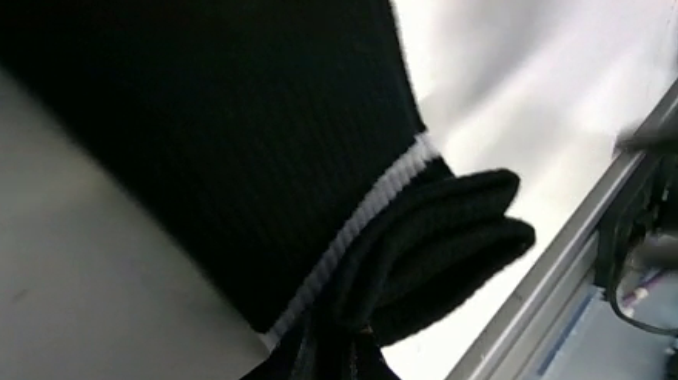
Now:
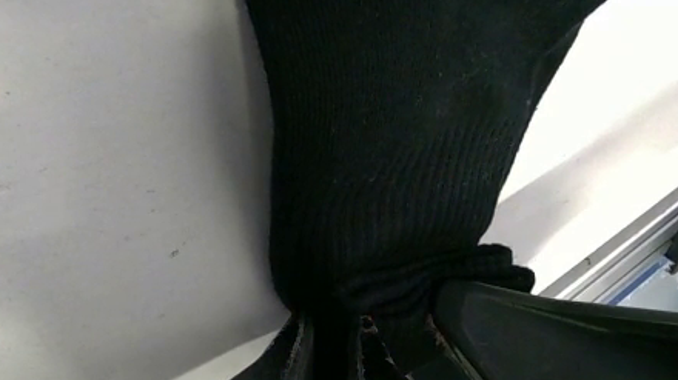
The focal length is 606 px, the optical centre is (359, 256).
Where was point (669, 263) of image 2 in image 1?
[600, 291]
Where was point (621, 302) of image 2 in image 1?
[569, 337]
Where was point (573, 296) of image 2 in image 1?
[517, 337]
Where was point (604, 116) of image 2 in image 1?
[470, 129]
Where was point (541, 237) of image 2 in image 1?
hidden
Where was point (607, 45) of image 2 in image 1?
[444, 53]
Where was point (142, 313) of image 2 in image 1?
out of view
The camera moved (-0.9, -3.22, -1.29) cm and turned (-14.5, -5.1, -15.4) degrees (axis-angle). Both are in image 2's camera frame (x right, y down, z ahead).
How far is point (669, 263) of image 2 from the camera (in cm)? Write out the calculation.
Match in image 1: (600, 291)
Lens distortion: small
Corrected for the turn = (600, 291) rotated by (14.5, 5.1, 15.4) degrees = (668, 210)
Disparity in y = 210 − 263 = -53 px
Pixels from centre = 210 − 256 = -46 px
Depth = (focal length × move down − pixels from centre × move ahead) ÷ disparity = (606 × (-3.22) − (-46) × (-1.29)) ÷ (-53) = (-1951.32 − 59.34) ÷ (-53) = -2010.66 ÷ (-53) = 37.9 cm
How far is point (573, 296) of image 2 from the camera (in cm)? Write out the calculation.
Match in image 1: (517, 337)
Lens distortion: small
Corrected for the turn = (517, 337) rotated by (14.5, 5.1, 15.4) degrees = (566, 232)
Disparity in y = 232 − 296 = -64 px
Pixels from centre = 232 − 256 = -24 px
Depth = (focal length × move down − pixels from centre × move ahead) ÷ disparity = (606 × (-3.22) − (-24) × (-1.29)) ÷ (-64) = (-1951.32 − 30.96) ÷ (-64) = -1982.28 ÷ (-64) = 31.0 cm
